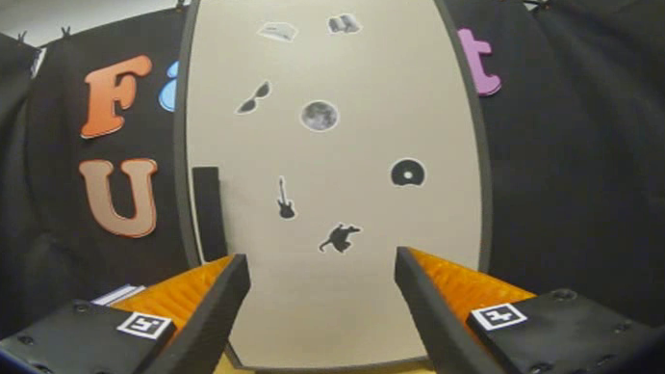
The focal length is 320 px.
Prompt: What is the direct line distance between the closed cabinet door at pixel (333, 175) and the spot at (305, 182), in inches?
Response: approximately 1.3 in

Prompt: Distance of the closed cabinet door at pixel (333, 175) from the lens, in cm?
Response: approximately 36.1 cm

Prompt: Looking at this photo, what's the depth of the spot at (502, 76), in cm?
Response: approximately 81.3 cm

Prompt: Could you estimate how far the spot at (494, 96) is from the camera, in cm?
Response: approximately 81.5 cm

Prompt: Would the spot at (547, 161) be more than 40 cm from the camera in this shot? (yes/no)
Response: yes

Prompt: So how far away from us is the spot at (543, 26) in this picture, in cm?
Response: approximately 82.7 cm

